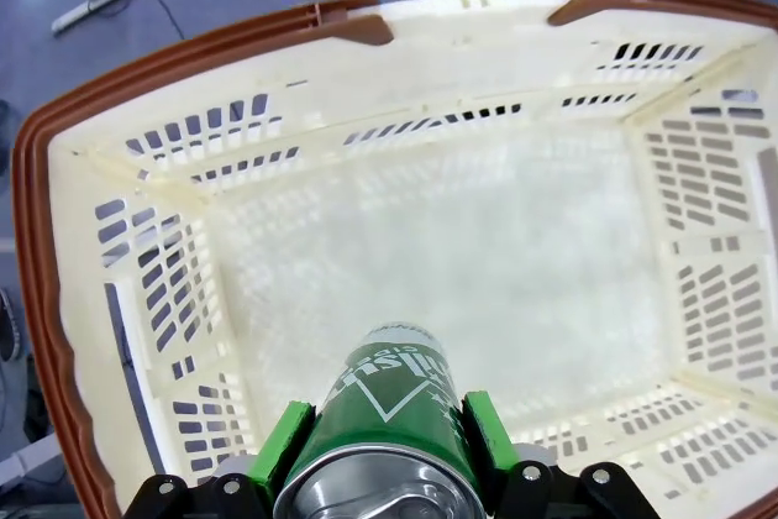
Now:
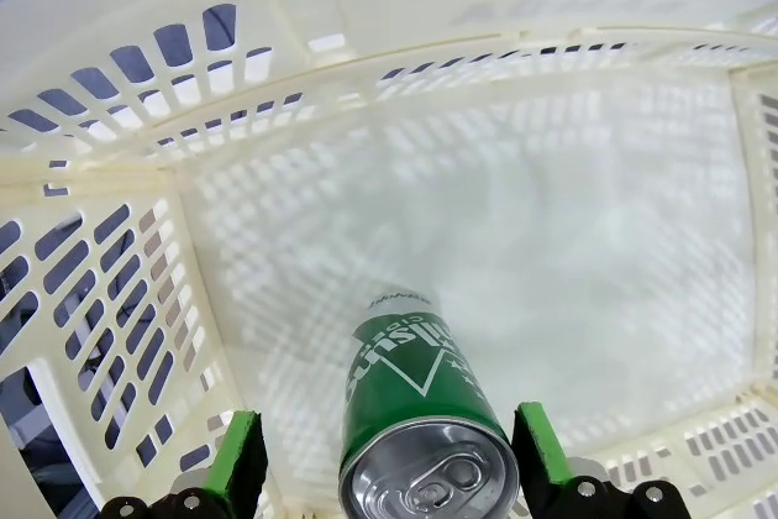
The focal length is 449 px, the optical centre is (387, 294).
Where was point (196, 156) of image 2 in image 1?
[224, 192]
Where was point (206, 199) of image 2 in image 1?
[229, 223]
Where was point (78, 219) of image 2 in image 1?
[153, 212]
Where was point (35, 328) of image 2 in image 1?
[127, 261]
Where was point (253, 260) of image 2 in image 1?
[260, 266]
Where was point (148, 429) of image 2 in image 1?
[181, 358]
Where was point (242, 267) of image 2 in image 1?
[251, 272]
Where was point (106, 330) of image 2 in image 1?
[162, 286]
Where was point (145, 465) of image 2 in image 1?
[175, 378]
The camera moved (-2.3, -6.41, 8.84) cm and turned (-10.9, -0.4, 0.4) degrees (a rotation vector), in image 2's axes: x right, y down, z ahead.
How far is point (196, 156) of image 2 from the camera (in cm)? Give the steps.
Same point in image 1: (224, 192)
Lens distortion: too large to triangulate
Estimated depth ≈ 21.9 cm
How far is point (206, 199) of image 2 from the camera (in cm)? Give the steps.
Same point in image 1: (229, 223)
Lens distortion: too large to triangulate
Estimated depth ≈ 22.7 cm
